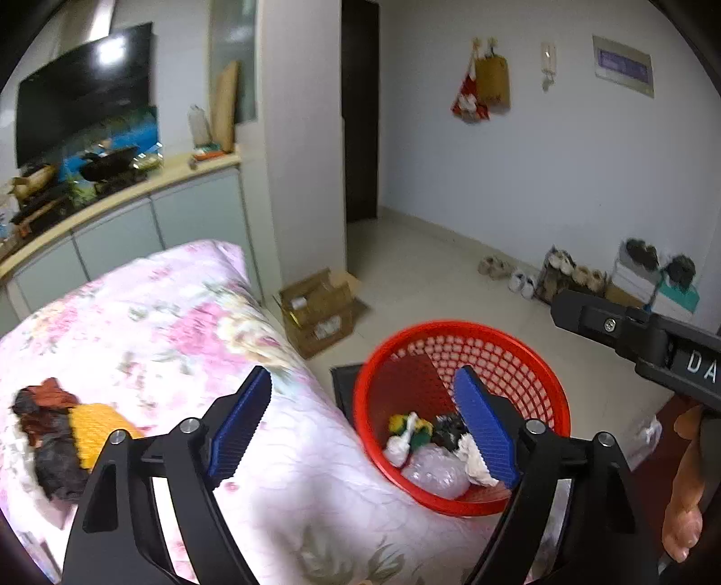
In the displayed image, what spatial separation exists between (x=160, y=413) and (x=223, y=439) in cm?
17.1

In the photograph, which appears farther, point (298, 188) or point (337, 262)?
point (337, 262)

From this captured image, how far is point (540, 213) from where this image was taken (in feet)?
4.591

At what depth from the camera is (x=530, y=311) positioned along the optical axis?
4.399ft

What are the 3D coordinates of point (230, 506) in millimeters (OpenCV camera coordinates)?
(-80, 129, 122)

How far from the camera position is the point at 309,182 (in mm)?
921

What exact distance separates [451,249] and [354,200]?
0.904 metres

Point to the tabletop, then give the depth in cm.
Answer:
[180,324], 25.8 cm

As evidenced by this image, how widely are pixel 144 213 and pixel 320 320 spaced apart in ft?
2.660

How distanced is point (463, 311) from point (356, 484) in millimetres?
1323

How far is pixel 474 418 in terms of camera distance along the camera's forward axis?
0.088m

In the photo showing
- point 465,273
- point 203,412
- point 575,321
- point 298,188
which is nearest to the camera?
point 575,321

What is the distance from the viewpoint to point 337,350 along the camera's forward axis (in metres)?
1.149

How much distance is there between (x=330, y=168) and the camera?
945 millimetres

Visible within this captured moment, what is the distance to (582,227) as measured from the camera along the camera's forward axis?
1.205 meters

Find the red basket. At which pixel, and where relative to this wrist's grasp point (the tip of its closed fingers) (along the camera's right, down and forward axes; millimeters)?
[455,331], offset (105, 1, 162)

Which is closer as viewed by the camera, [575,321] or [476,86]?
[575,321]

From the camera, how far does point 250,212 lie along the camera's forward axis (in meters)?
1.030

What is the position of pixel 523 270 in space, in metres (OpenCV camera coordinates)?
(1.092, -0.188, 1.626)
